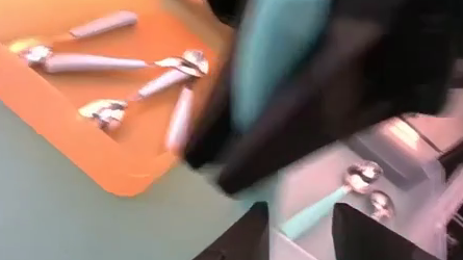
1. Along the viewing direction, how far away is the teal handle @ (x=275, y=55)? (Unit: centimeters) Use a full sentence.
The teal handle @ (x=275, y=55) lies at roughly 8.9 centimeters from the camera.
2. How far is the orange tray @ (x=94, y=155) in front of your fingers, counting only the direction they point? (Unit: centimeters) Use a full sentence.
The fingertips would draw level with the orange tray @ (x=94, y=155) after a forward move of 12.5 centimeters.
3. The teal handle @ (x=275, y=55) — how much sideways and how much up or down to line up? (Unit: centimeters) Use a full sentence.
The alignment correction needed for the teal handle @ (x=275, y=55) in the gripper frame is 0.9 centimeters left and 5.0 centimeters up.
4. gripper to the orange tray @ (x=94, y=155): go left or go right? Use a full sentence.
From the hand's current position, the orange tray @ (x=94, y=155) is to the left.
